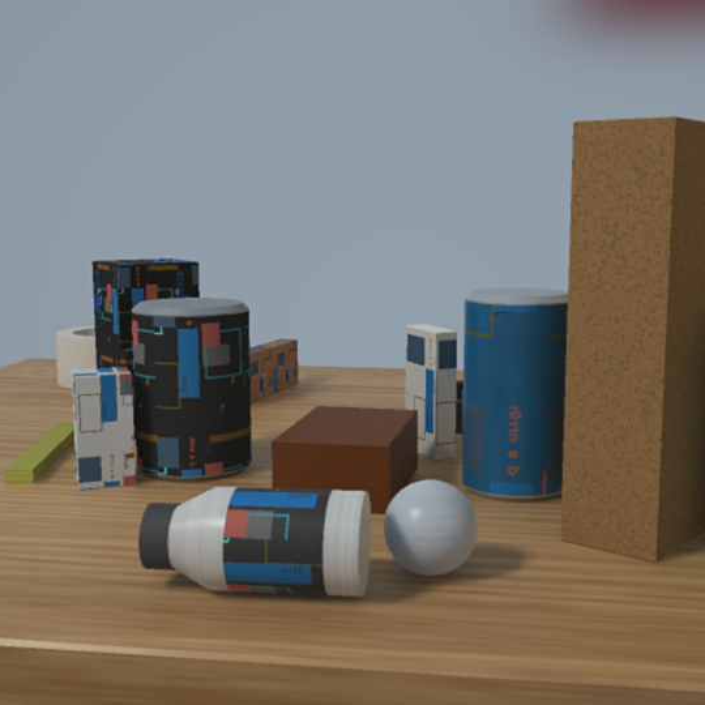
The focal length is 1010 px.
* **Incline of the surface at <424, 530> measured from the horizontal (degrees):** 76
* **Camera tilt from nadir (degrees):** 82
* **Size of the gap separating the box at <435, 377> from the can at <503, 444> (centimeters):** 5
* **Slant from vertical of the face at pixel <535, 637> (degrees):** 90
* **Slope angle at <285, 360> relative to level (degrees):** 90
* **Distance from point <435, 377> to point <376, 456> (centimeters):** 13
